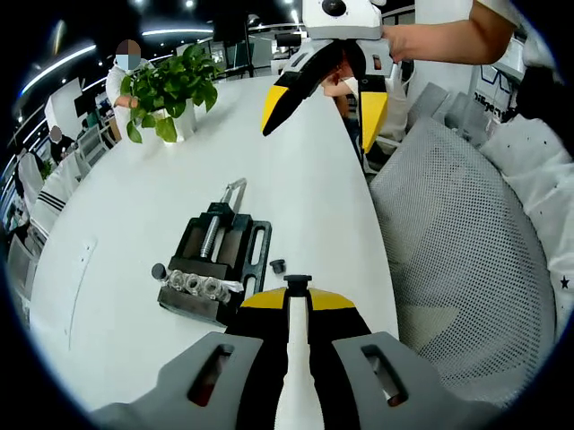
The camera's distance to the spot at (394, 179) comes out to 28.0 cm.
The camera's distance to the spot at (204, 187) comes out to 34.6 cm.
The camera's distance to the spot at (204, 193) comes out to 33.4 cm.
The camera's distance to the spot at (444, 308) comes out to 15.0 cm.
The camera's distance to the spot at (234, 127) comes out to 53.7 cm.
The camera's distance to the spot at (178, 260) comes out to 18.9 cm.
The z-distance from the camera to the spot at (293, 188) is 33.2 cm.
